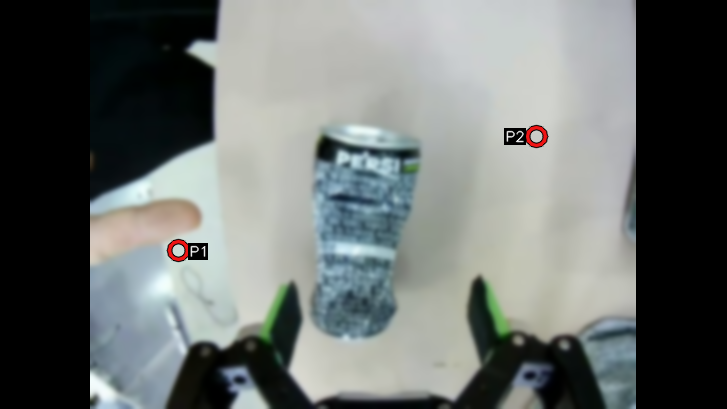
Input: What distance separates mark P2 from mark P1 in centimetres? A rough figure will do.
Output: Approximately 164cm
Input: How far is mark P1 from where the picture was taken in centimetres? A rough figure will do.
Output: Approximately 138cm
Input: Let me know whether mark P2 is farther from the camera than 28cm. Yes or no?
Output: No
